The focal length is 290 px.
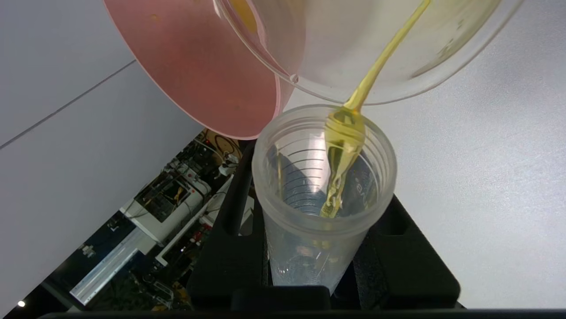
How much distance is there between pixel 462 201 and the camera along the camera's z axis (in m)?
0.237

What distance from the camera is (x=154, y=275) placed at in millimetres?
2505

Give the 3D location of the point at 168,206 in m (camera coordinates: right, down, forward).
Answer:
(-1.003, 0.436, 2.547)

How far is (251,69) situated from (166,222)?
8.379 feet

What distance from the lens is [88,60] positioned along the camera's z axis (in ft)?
0.998

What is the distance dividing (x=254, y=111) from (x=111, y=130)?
30.7 cm

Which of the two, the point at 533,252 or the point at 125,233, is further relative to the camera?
the point at 125,233

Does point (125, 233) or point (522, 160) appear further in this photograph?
point (125, 233)

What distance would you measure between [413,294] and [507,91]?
0.502ft

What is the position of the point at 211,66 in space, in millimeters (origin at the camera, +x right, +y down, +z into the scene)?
(-59, -79, 246)

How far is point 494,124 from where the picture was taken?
0.176 metres

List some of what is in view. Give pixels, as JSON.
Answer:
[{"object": "thin yellow thread", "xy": [376, 70]}]

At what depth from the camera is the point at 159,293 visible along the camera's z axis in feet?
8.101

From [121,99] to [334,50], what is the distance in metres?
0.318

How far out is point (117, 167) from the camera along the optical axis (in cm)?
52.2

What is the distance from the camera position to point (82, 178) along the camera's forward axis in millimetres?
449

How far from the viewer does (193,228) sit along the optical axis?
261.5 cm

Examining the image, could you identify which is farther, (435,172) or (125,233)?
(125,233)
